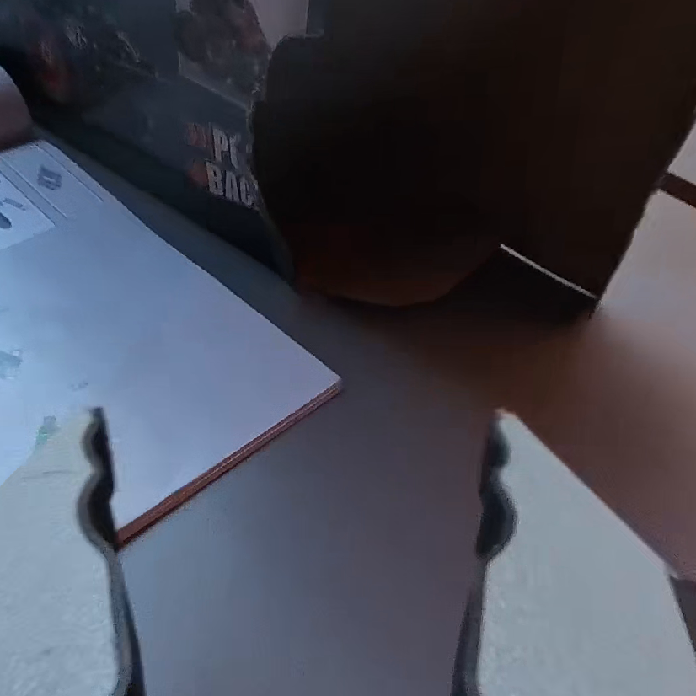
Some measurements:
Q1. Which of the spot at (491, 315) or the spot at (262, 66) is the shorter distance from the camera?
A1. spot at (262, 66)

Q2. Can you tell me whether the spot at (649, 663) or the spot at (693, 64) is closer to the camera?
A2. spot at (649, 663)

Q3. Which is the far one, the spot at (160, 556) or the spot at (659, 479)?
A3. spot at (659, 479)

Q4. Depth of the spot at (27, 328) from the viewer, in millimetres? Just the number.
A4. 238

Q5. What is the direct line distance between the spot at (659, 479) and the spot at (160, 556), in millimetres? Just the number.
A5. 165

